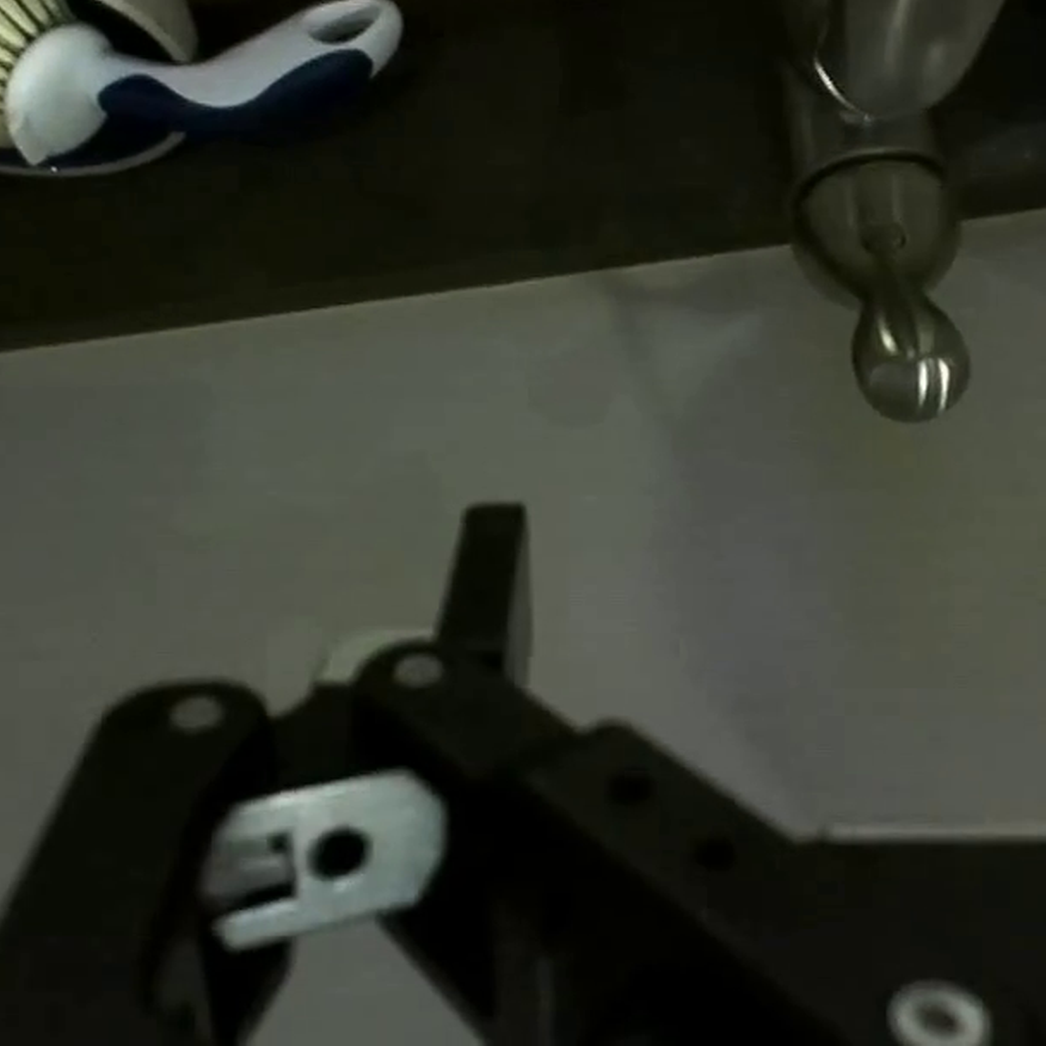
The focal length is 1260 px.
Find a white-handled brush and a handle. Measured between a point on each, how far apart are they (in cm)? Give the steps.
White-handled brush: pixel (31, 71), depth ≈ 42.4 cm
Handle: pixel (284, 79), depth ≈ 44.0 cm
Difference in the image plane ≈ 8.0 cm
Depth difference = 44.0 − 42.4 = 1.6 cm
Distance = √(difference in the image plane² + depth difference²) = √(8.0² + 1.6²) = 8.2 cm
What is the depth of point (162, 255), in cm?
50.4
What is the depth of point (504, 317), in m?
0.490
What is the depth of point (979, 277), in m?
0.471
